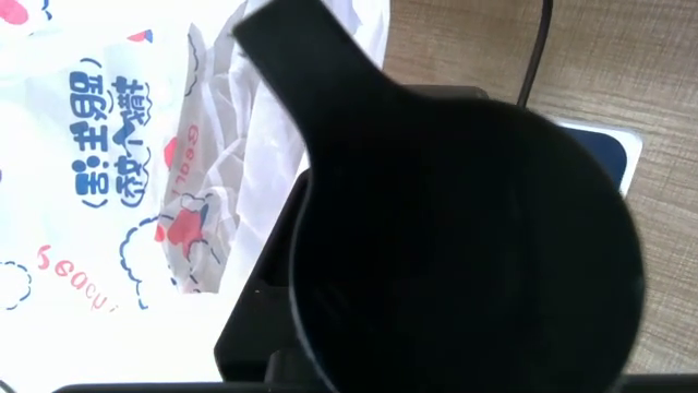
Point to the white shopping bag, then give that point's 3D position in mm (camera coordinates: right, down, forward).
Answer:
(109, 164), at (-193, -25, 287)

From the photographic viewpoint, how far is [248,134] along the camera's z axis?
0.286m

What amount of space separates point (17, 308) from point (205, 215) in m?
0.138

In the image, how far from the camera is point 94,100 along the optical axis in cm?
27.4

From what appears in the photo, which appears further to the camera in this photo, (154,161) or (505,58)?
(154,161)

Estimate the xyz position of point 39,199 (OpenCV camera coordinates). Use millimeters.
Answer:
(-223, 3, 256)

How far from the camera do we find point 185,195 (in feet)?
1.061

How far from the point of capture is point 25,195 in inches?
9.86

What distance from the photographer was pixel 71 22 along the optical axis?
0.227 metres

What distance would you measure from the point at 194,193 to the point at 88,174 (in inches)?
3.13

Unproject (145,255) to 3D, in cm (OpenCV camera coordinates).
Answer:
(-17.3, 5.2, 30.5)

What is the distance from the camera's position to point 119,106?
0.945ft

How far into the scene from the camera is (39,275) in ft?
0.831

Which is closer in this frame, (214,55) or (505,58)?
(505,58)

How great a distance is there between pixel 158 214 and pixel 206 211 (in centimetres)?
4.3

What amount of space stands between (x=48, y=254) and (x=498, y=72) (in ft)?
1.109

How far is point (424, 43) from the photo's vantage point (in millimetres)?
237

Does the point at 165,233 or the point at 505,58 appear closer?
the point at 505,58
